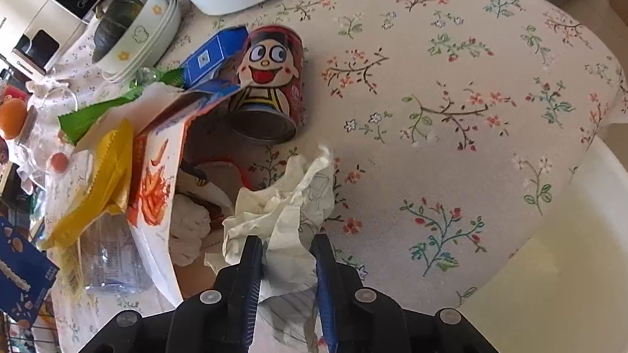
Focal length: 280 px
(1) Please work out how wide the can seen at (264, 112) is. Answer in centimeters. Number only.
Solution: 4.7
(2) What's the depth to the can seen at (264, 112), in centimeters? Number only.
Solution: 17.3
